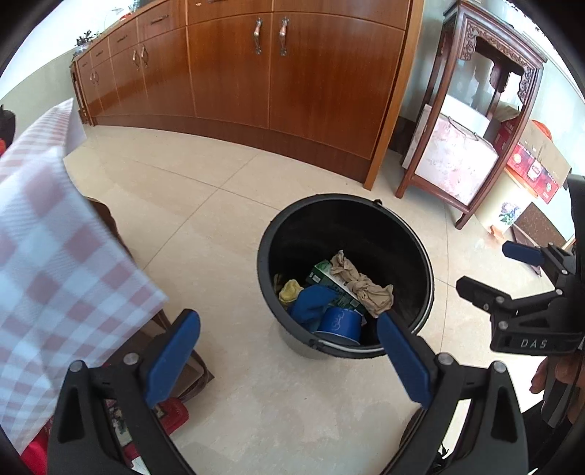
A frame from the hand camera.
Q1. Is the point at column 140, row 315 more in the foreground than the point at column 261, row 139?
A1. Yes.

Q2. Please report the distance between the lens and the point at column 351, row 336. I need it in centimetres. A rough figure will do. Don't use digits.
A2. Thirty-three centimetres.

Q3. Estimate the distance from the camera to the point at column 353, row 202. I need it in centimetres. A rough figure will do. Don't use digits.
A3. Thirty-three centimetres.

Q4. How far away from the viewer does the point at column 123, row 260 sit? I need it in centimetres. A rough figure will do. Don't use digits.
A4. Eight centimetres.

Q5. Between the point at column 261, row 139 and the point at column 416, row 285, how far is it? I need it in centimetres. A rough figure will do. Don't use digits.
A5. Seventy-five centimetres.

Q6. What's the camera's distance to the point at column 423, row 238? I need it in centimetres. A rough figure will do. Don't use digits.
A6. Sixty-two centimetres.

